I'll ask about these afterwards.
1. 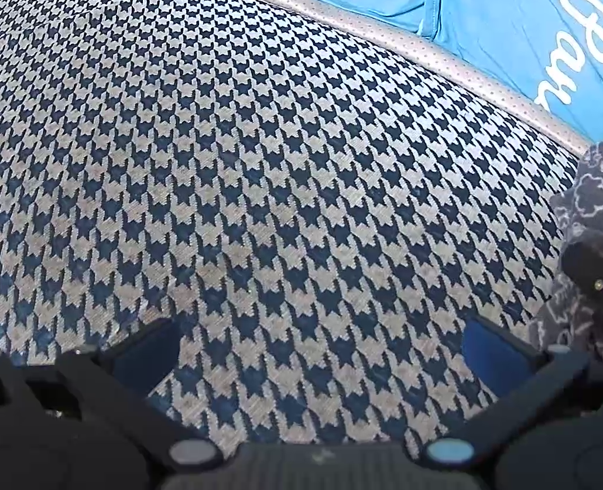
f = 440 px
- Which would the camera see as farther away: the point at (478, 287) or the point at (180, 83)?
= point at (180, 83)
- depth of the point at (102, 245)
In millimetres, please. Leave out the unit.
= 249
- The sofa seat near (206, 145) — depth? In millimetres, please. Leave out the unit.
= 310
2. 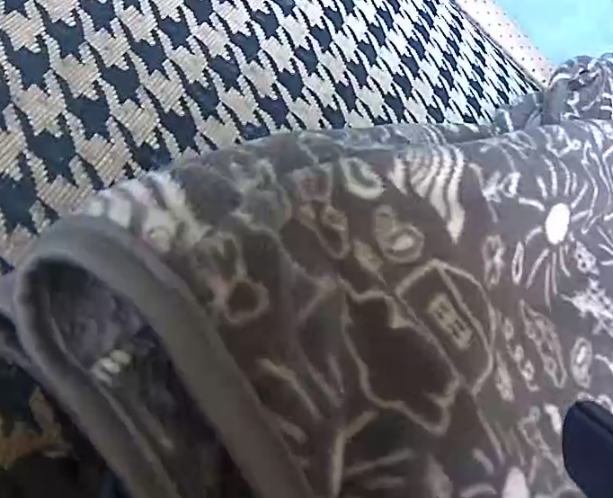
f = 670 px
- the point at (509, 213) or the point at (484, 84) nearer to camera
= point at (509, 213)
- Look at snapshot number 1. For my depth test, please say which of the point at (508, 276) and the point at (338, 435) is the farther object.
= point at (508, 276)
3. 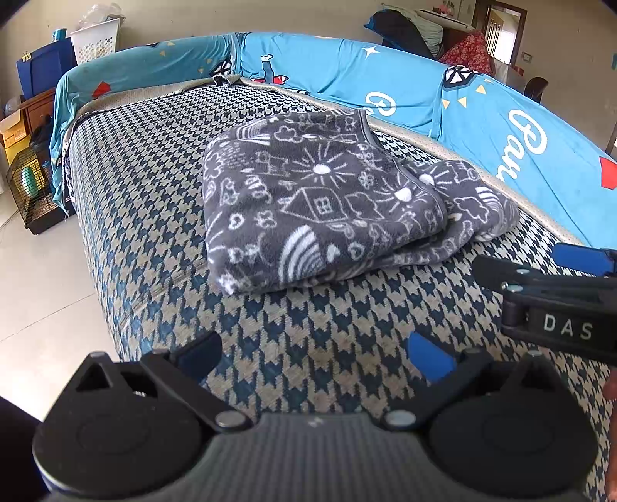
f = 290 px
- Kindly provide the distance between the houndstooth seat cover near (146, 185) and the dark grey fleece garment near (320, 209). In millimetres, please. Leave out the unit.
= 248
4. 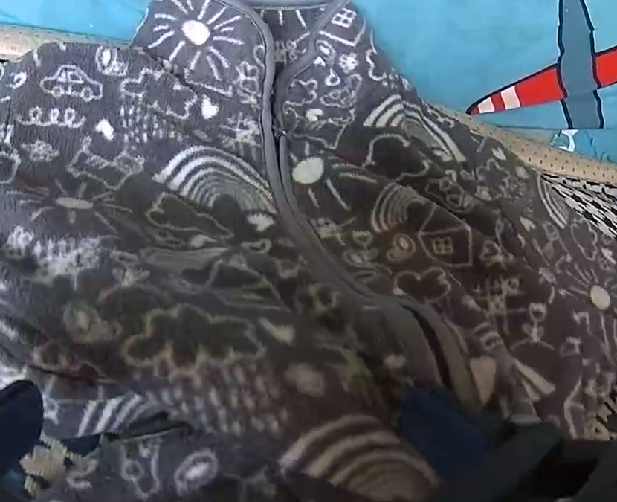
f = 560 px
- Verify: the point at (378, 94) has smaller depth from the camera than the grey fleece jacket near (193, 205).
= Nope.
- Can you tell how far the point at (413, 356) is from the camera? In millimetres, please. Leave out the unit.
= 167
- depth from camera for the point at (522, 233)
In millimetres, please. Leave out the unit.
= 305
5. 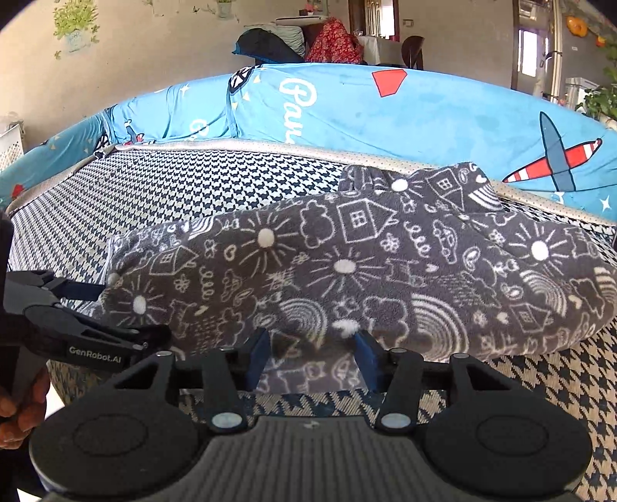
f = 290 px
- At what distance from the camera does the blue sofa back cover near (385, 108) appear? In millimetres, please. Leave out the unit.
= 417
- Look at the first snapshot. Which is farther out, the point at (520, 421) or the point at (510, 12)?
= point at (510, 12)
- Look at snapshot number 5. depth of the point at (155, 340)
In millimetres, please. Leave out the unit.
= 190
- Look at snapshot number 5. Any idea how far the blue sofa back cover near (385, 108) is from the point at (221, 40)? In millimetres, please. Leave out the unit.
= 2173
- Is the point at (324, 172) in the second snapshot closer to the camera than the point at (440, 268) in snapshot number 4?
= Yep.
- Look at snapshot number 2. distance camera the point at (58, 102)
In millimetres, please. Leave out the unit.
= 183
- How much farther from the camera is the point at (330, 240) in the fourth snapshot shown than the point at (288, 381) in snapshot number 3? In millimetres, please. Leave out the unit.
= 96
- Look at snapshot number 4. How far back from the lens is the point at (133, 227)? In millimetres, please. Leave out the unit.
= 208
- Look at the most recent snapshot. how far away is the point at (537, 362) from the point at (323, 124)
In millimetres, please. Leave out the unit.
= 486
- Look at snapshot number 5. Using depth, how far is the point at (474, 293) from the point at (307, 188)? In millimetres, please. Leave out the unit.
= 282
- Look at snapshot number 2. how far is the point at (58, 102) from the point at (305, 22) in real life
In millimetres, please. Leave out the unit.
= 146
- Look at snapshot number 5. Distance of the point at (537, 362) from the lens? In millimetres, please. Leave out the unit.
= 167
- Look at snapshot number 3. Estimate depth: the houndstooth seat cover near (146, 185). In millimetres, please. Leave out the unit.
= 314
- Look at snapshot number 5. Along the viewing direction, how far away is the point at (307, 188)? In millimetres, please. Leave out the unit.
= 398
